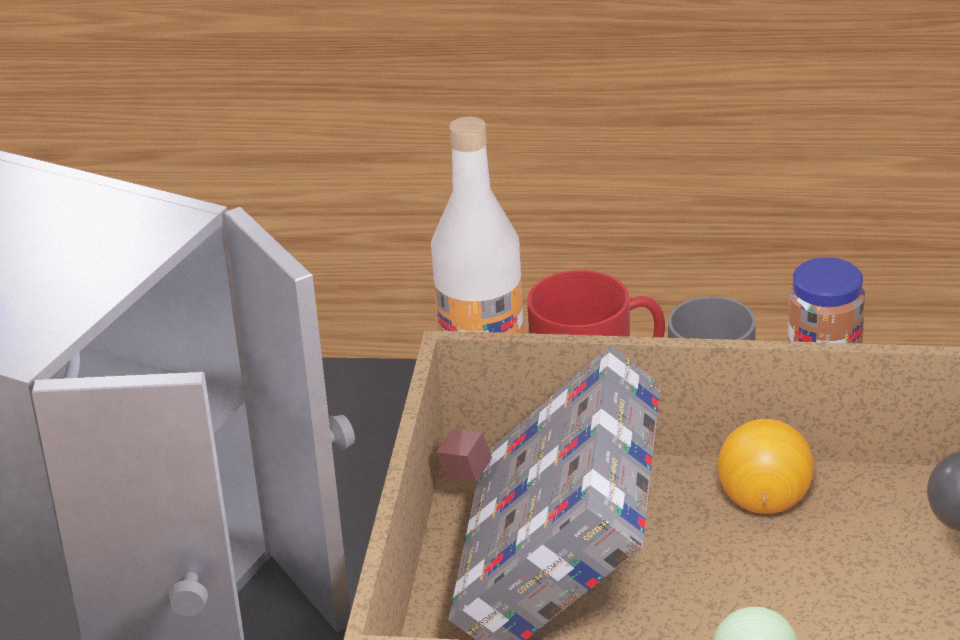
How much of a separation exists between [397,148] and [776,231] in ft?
2.295

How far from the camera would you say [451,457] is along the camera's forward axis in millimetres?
1908

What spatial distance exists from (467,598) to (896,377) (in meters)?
0.424

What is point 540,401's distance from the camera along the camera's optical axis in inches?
78.35

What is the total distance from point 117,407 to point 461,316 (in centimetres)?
47.6

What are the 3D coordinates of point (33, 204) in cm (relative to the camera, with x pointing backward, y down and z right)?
(-175.4, -8.9, -34.3)

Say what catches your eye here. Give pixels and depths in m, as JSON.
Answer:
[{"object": "box", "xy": [559, 502], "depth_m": 1.752}]

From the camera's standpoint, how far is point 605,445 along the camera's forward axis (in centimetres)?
177.3

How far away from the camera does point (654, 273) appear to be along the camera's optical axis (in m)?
3.597

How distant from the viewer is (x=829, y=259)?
6.665 feet

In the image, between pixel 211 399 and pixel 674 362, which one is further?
pixel 674 362

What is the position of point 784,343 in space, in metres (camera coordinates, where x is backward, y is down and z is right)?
(-1.934, 0.020, 0.258)

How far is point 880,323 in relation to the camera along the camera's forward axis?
3.451 meters

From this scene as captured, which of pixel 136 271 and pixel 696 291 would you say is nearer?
pixel 136 271

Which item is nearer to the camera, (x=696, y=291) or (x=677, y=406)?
(x=677, y=406)

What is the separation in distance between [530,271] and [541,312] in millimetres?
1555

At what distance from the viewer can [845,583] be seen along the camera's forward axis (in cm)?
185.4

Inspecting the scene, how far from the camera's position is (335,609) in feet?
5.989
